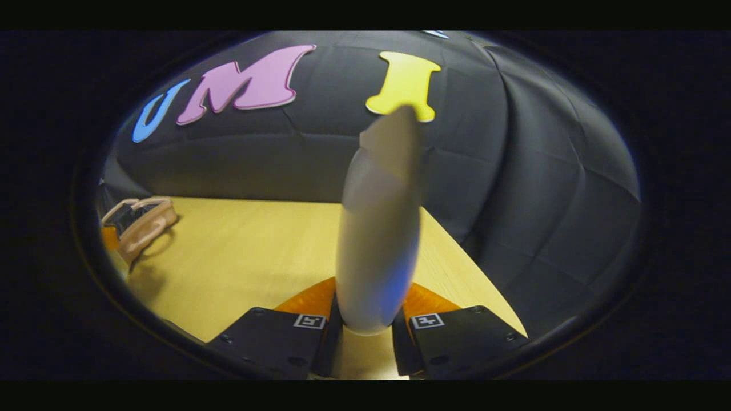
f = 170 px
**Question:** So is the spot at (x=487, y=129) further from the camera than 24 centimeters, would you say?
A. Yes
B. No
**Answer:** A

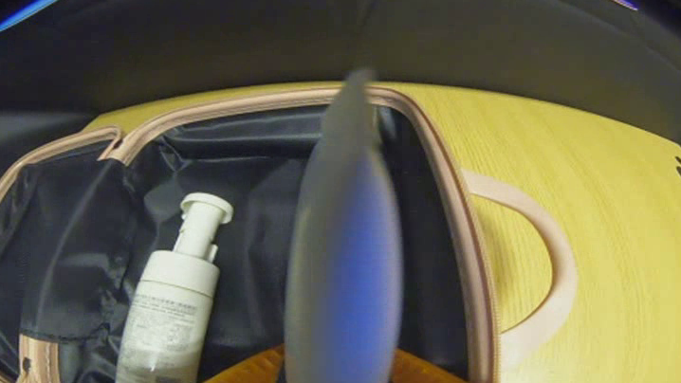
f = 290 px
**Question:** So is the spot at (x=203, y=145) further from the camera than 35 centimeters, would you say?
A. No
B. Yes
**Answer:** A

